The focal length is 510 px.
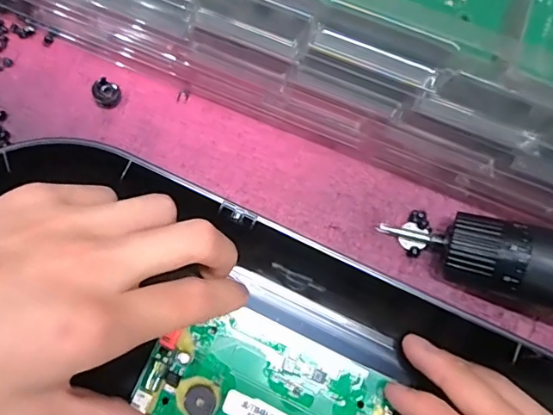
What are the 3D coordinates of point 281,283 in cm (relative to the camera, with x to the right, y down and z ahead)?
(0.1, 3.6, 25.1)

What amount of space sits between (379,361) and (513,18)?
0.522 ft

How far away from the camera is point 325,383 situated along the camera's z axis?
239mm

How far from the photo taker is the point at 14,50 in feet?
0.839

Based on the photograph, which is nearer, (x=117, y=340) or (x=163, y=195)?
(x=117, y=340)

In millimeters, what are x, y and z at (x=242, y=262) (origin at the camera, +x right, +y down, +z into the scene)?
(-17, 25, 245)

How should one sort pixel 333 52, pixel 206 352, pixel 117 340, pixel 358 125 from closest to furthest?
1. pixel 117 340
2. pixel 333 52
3. pixel 206 352
4. pixel 358 125

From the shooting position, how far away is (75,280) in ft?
0.565

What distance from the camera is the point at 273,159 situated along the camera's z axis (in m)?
0.267

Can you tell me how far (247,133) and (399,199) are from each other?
0.279 ft

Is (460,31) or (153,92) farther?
(153,92)

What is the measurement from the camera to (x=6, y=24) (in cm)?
25.6

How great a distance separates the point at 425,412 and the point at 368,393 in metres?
0.027

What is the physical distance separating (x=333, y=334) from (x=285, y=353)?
27 mm

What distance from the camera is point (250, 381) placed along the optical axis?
234 millimetres

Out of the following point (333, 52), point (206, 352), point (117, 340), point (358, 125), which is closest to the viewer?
point (117, 340)

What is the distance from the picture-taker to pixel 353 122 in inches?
10.15

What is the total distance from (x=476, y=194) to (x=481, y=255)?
42 mm

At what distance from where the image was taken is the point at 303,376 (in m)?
0.239

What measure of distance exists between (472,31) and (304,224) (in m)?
0.112

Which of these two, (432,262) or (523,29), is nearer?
(523,29)

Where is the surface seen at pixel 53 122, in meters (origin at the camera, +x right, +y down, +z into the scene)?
(-0.118, -0.045, 0.250)

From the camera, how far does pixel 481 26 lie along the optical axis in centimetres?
21.7
